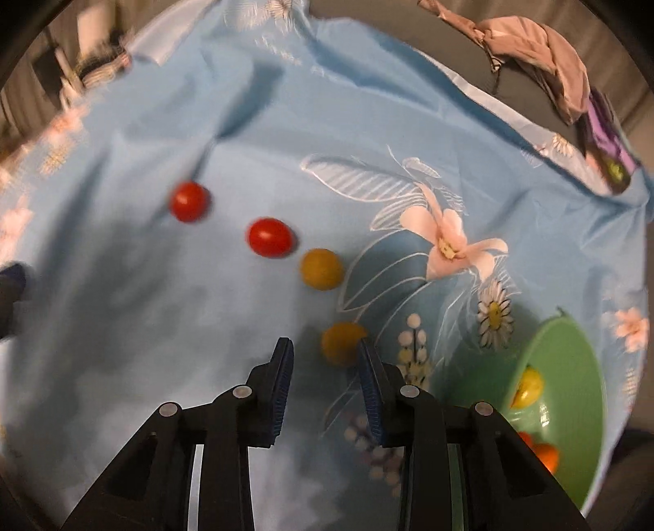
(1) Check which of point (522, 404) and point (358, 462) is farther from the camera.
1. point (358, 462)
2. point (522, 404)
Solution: 2
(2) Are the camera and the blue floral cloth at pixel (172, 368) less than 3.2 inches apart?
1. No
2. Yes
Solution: 1
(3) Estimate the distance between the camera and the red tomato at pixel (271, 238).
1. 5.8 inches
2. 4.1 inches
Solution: 1
